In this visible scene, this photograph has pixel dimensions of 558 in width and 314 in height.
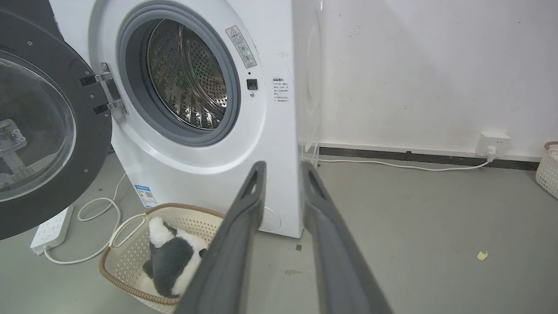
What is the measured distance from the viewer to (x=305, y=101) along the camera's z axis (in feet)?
1.744

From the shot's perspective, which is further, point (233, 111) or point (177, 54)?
point (177, 54)

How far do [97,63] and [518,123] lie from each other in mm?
1409

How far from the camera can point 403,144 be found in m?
0.945

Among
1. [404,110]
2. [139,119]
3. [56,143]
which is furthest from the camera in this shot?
[404,110]

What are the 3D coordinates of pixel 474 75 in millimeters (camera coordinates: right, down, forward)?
(708, -284, 741)

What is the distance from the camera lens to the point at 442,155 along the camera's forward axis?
0.909 m

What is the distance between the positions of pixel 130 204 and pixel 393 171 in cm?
113.1

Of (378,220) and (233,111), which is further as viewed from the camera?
(378,220)

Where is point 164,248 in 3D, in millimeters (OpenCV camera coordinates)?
(-289, 241, 544)

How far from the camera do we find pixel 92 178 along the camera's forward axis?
55.6cm

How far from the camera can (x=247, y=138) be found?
526 mm

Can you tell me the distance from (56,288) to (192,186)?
498 mm

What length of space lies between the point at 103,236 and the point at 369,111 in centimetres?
113.5

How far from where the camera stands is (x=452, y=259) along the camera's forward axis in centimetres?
57.1

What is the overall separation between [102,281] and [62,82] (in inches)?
21.73

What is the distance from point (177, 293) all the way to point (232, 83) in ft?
1.619

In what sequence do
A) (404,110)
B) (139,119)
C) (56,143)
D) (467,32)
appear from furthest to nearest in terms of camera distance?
(404,110) → (467,32) → (139,119) → (56,143)

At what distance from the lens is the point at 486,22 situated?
25.93 inches

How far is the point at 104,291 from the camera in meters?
0.577

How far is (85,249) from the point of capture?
70.9cm

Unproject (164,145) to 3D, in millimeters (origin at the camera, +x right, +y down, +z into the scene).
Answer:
(-333, -27, 632)

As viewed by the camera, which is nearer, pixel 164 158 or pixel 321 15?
pixel 164 158
